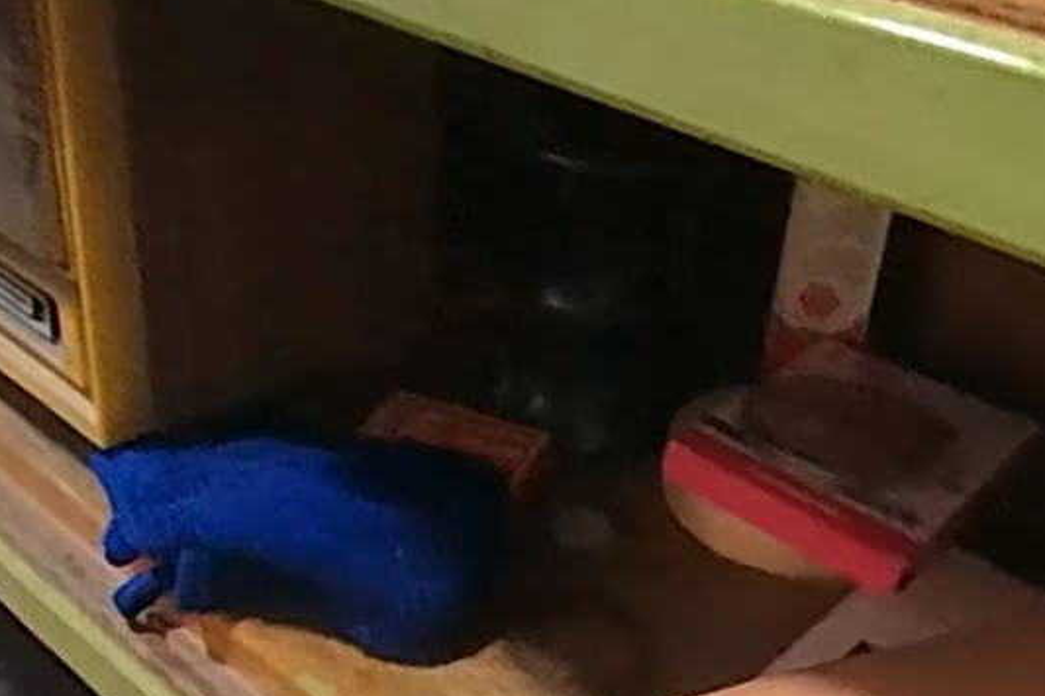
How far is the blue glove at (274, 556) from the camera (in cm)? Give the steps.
Edges: (106, 521), (503, 564)
Real size ≈ 13.7 cm
Size in the image = √((503 − 106)² + (564 − 521)²) = 399 px
Focal length ≈ 1210 px
Depth = focal length × real size ÷ size in the image = 1210 × 13.7 ÷ 399 = 41.5 cm
